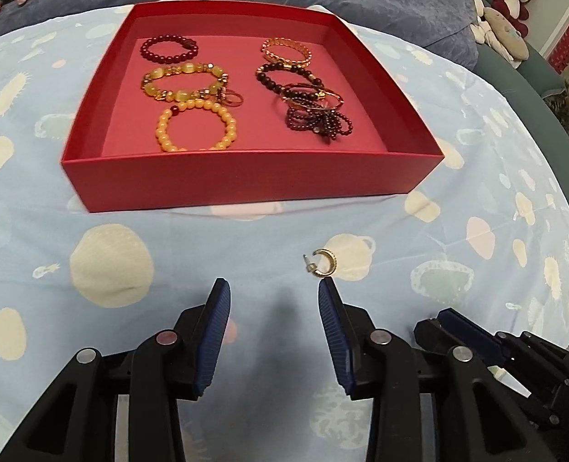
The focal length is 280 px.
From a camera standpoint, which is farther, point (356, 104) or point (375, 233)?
point (356, 104)

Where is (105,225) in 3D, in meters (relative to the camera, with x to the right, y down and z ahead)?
(-0.107, -0.001, 0.144)

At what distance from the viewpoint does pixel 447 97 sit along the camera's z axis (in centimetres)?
34.3

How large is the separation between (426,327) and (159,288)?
0.516 ft

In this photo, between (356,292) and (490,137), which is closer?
(356,292)

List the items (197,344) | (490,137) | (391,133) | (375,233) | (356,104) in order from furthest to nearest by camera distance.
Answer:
(490,137) > (356,104) > (391,133) > (375,233) > (197,344)

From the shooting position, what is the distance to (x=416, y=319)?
17.0cm

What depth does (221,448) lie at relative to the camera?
0.11 m

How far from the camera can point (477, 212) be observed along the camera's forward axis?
23.6 cm

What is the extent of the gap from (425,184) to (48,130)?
0.33 meters

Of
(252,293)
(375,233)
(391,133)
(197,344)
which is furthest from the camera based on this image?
(391,133)

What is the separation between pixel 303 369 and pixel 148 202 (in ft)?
0.42

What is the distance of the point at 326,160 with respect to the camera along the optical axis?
15.0 cm

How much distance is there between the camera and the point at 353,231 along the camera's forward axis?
18.7cm

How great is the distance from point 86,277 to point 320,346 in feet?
0.46

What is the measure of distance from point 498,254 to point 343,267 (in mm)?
183

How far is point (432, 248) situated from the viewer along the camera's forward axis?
199mm

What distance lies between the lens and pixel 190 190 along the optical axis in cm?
14.8

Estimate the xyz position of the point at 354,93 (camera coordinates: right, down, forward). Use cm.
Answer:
(7.5, -14.3, 26.4)

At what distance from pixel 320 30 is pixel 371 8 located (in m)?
0.68

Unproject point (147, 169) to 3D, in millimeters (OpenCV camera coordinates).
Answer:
(-67, -29, 124)

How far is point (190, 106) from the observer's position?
19.9 cm
